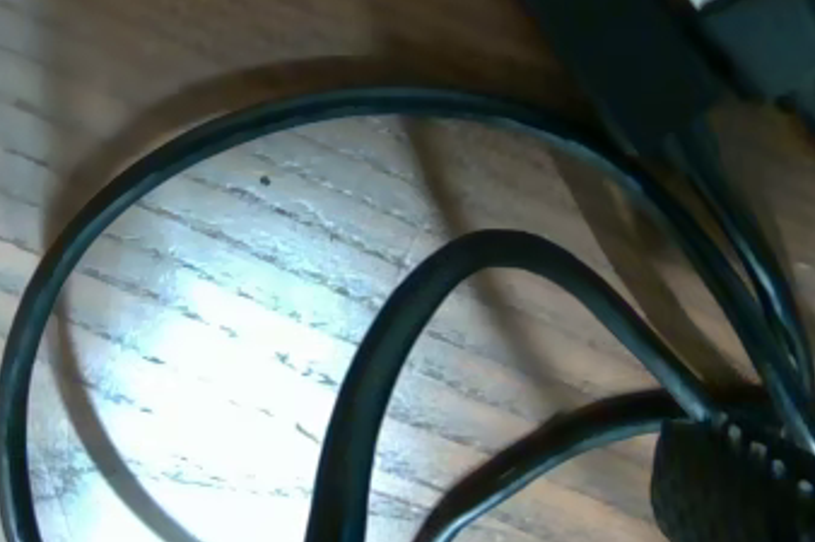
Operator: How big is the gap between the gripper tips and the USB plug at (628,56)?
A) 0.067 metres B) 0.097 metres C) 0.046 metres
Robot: A)
